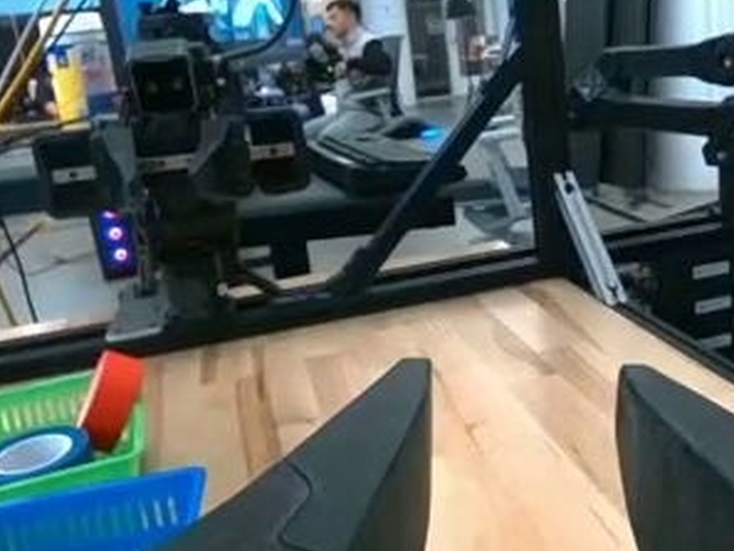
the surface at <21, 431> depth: 576 millimetres.
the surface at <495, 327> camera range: 625 millimetres.
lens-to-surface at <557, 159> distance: 717 millimetres.
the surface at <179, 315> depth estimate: 712 millimetres.
